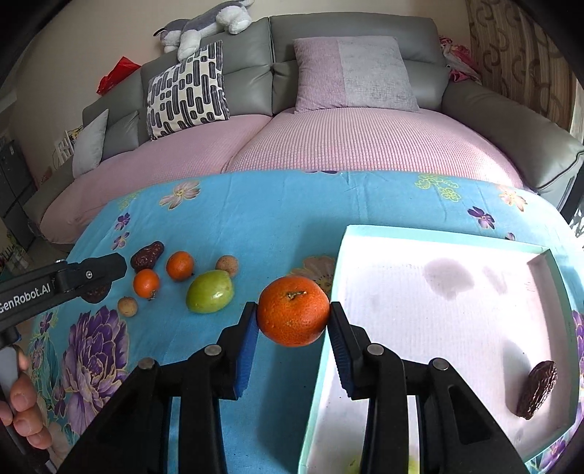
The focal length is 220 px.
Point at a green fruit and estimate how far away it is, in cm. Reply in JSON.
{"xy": [209, 296], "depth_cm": 19.3}
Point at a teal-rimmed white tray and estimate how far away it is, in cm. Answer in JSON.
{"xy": [438, 239], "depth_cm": 19.2}
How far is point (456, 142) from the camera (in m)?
0.368
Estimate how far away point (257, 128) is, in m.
0.710
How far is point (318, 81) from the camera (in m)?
0.557
